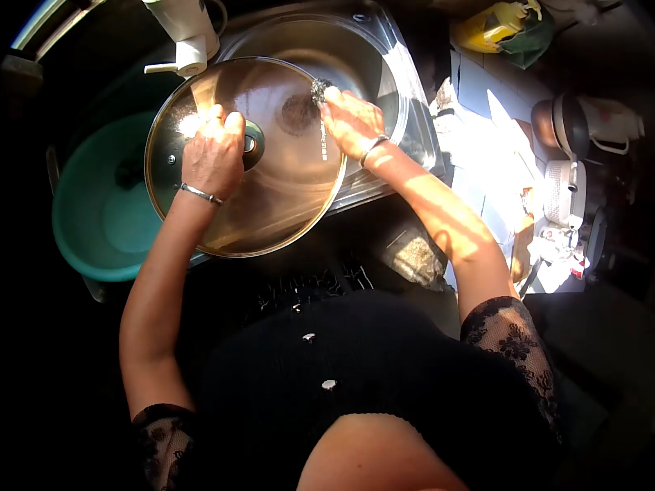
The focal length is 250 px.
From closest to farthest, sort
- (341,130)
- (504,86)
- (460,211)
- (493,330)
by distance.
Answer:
(493,330)
(460,211)
(341,130)
(504,86)

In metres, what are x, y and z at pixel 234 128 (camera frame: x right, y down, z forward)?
(-0.106, -0.133, 0.250)

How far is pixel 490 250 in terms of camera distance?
256 millimetres

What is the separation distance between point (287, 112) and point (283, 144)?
80 millimetres

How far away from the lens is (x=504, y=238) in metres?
0.585

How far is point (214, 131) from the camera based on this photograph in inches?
9.56

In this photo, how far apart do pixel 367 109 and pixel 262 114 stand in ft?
0.833

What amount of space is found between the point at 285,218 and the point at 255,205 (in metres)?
0.053

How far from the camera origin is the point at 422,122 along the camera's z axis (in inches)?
15.34

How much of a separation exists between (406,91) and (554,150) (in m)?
0.563

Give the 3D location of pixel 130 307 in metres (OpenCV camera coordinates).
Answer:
(-0.216, 0.064, 0.206)

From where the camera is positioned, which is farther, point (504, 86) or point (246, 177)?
point (504, 86)

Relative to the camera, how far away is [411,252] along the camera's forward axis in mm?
626

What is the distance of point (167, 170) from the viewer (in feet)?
1.085

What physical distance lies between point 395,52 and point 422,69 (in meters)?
0.236

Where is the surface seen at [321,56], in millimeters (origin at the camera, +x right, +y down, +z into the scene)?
(-16, -411, 431)

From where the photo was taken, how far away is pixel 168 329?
0.744ft

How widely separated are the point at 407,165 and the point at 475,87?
390mm

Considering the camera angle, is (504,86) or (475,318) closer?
(475,318)

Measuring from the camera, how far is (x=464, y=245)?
280 millimetres

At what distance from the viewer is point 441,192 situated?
0.298 meters

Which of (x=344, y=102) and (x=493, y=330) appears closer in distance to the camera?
(x=493, y=330)

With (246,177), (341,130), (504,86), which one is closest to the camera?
(341,130)
